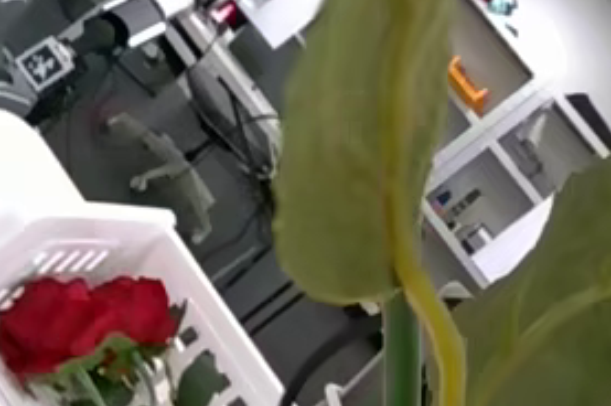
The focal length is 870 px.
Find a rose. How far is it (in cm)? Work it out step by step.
Location: (47, 323)
Opposite edges: (73, 282), (91, 354)
Size in the image = √((91 - 73)² + (354 - 282)²) = 74 px
Actual size ≈ 5.4 cm
Distance = focal length × actual size / size in the image = 870 × 5.4 / 74 = 63.5 cm
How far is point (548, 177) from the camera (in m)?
5.79
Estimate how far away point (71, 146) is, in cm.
339.0
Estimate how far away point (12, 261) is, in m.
0.59
